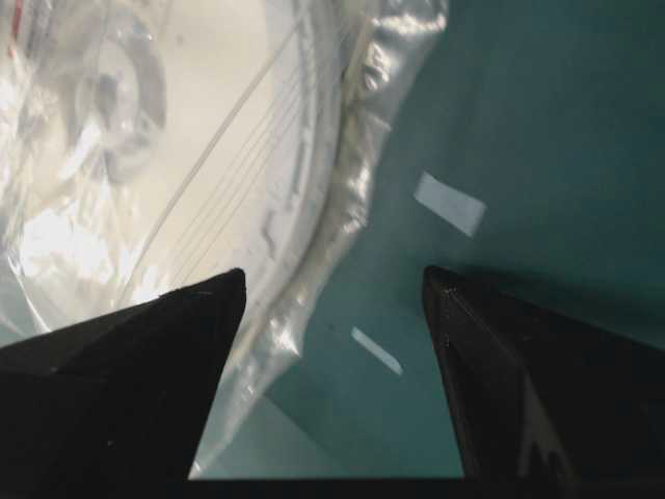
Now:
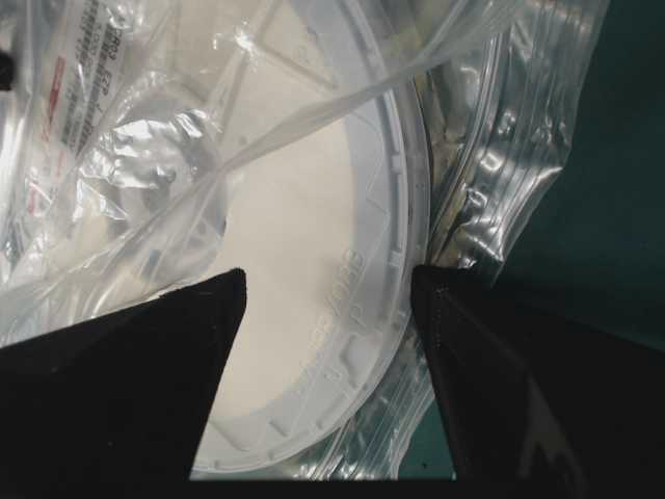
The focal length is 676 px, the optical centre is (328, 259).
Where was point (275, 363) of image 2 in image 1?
[208, 245]
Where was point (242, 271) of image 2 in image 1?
on the gripper
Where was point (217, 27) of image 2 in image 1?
out of view
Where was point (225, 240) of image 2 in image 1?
[166, 134]
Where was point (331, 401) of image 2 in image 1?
[254, 274]
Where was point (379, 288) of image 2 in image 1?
[293, 163]
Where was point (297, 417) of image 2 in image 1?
hidden
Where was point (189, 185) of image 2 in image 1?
[134, 86]
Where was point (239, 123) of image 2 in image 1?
[177, 22]
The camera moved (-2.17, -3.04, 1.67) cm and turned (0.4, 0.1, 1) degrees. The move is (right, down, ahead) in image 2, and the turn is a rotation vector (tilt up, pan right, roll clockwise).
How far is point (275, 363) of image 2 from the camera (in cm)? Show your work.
Match in image 1: (208, 245)
Lens distortion: small
Without the rotation = (208, 245) rotated by (-0.4, -0.1, -1) degrees = (207, 252)
Shift in y = 252 - 363 = -111 px
Pixels from centre = 252 - 259 = -7 px
Depth = (focal length * move down - pixels from centre * move ahead) / shift = (676 * (-3.04) - (-7) * 1.67) / (-111) = (-2055.04 - (-11.69)) / (-111) = -2043.35 / (-111) = 18.4 cm
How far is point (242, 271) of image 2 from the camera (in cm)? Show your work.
Match in image 1: it moves with the camera, so can't triangulate
Depth ≈ 14.9 cm
